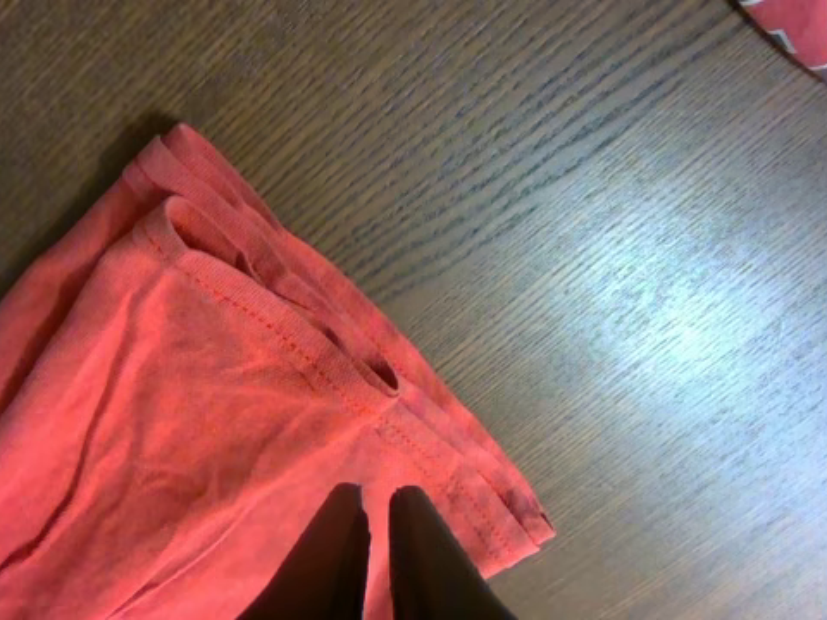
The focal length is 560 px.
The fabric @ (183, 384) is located ten centimetres from the end effector's fingertips.
